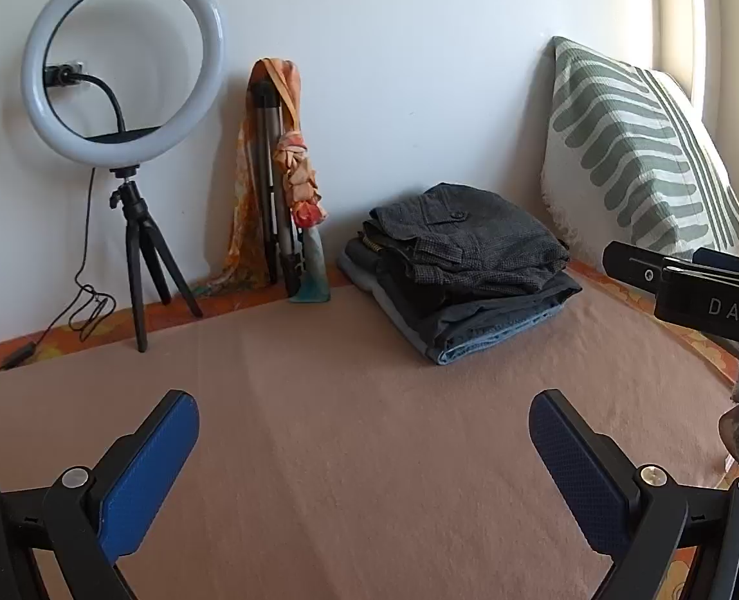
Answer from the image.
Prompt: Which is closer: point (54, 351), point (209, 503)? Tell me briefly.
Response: I'd say point (209, 503).

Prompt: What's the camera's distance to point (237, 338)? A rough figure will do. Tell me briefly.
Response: Its depth is about 47 centimeters.

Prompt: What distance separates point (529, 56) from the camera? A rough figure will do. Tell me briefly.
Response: Roughly 60 centimeters from the viewpoint.

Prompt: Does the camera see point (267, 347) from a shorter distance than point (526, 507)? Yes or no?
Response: no

